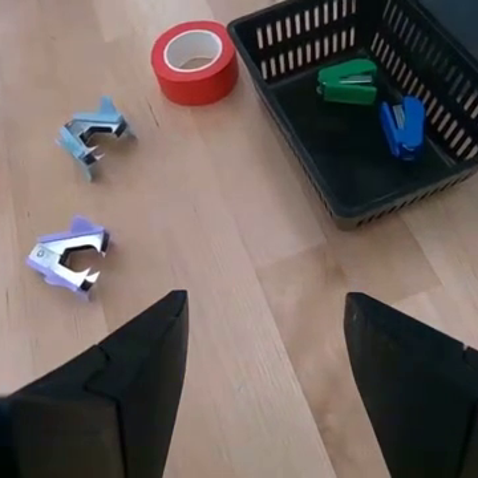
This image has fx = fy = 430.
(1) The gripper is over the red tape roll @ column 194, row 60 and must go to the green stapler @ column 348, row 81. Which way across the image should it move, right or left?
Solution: right
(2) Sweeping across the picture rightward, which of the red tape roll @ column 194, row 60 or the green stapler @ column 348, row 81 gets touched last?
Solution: the green stapler
